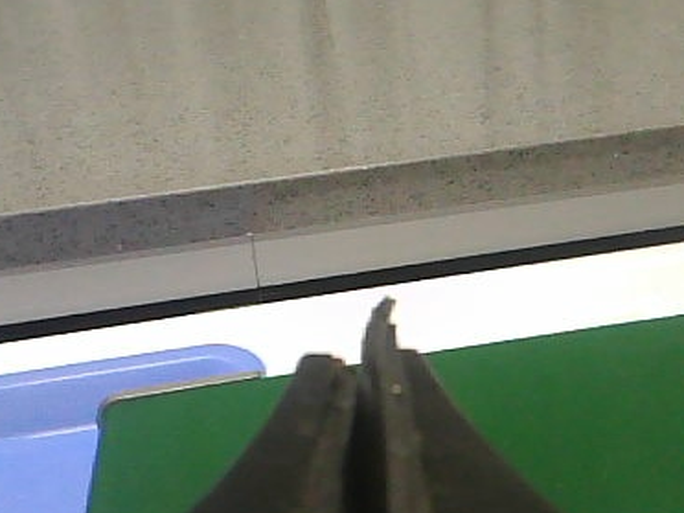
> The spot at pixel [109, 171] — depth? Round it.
61 cm
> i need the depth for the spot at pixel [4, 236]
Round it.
57 cm
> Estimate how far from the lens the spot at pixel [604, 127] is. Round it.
60 cm
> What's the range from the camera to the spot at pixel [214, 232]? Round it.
59 cm
